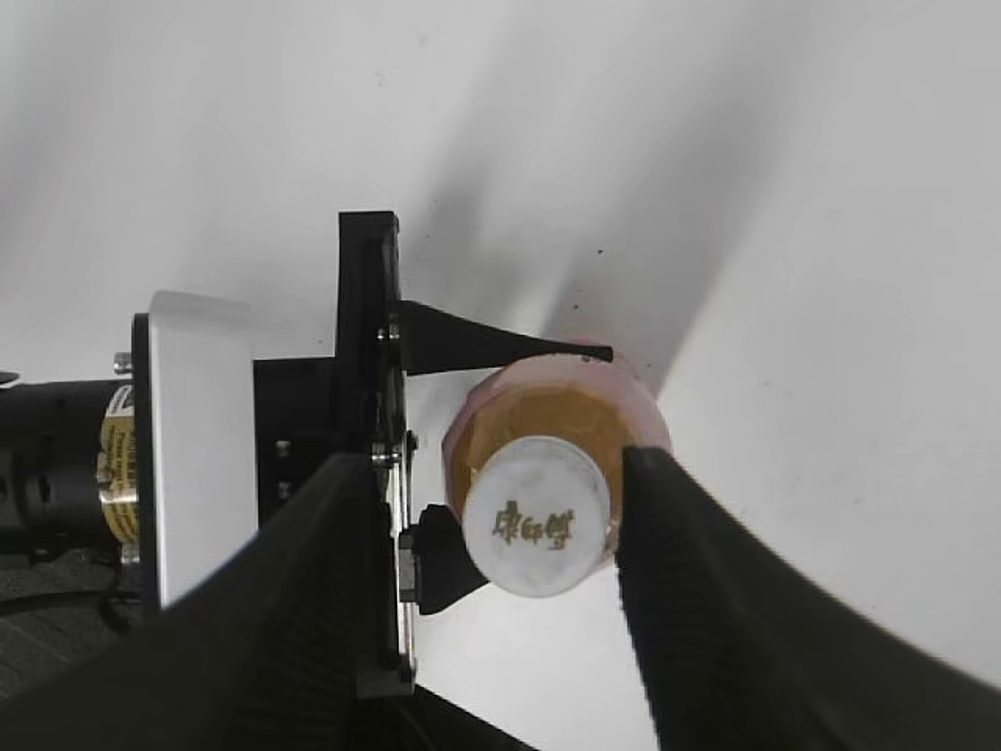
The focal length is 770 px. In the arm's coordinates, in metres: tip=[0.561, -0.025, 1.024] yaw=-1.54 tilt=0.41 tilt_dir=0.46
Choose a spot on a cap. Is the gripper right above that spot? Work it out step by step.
Cap: at (538, 538)
Spot straight below the gripper: (520, 469)
Gap right in the picture ≈ 0.004 m
Gap up in the picture ≈ -0.013 m
Picture right, in the arm's axes = (cos(yaw), sin(yaw)) = (cos(-1.54), sin(-1.54)) = (0.031, -1.000)
Picture up, in the arm's axes = (-sin(yaw), cos(yaw)) = (1.000, 0.031)
Move = gap right × picture right + gap up × picture up = 0.004 × (0.031, -1.000) + (-0.013) × (1.000, 0.031) = (-0.013, -0.004) m
Goal = tip + move = (0.561, -0.025) + (-0.013, -0.004) = (0.548, -0.029) m
Length of the move = √((-0.013)² + (-0.004)²) = 0.014 m
Lined up (within 0.02 m)? 0.014 < 0.02, so yes
